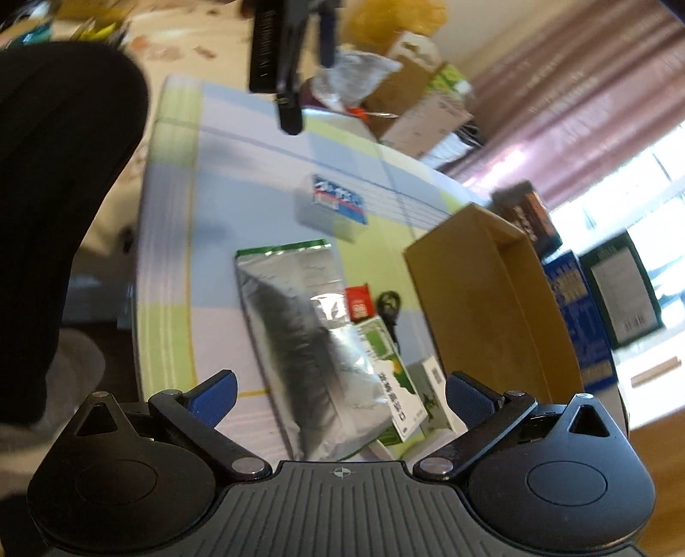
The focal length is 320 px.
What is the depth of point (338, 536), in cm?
4.0
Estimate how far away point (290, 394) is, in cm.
22.3
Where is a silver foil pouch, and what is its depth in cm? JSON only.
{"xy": [324, 385], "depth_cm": 22.0}
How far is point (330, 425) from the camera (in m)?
0.216
